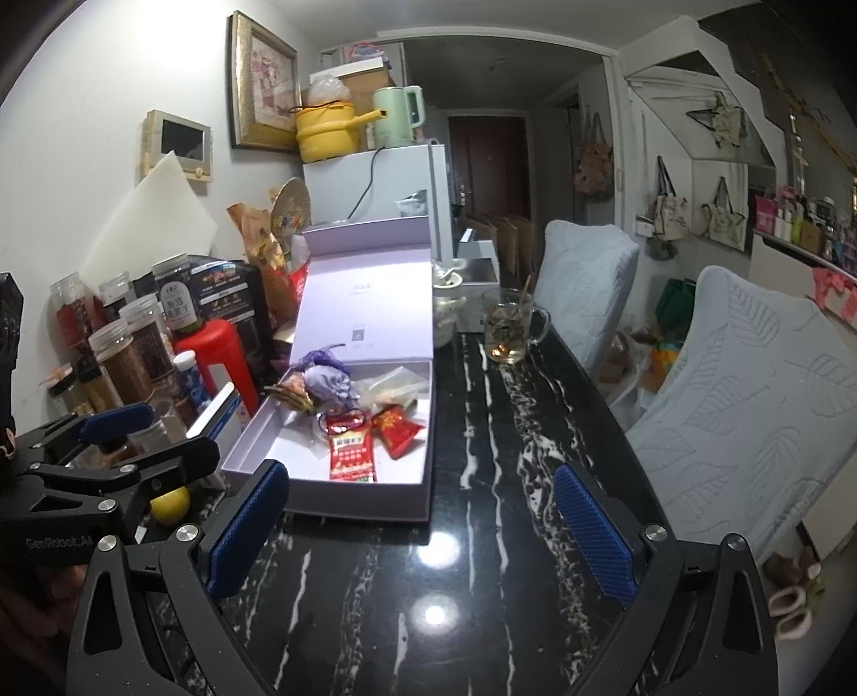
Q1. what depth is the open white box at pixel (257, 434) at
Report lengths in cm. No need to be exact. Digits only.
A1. 38

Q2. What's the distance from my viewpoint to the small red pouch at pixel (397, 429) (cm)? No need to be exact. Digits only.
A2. 39

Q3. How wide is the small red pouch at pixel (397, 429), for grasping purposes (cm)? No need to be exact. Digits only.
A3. 6

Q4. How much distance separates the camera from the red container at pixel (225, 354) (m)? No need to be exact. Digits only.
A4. 0.40

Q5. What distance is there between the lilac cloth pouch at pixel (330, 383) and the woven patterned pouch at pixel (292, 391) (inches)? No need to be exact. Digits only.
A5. 2

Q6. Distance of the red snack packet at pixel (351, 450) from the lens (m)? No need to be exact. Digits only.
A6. 0.37

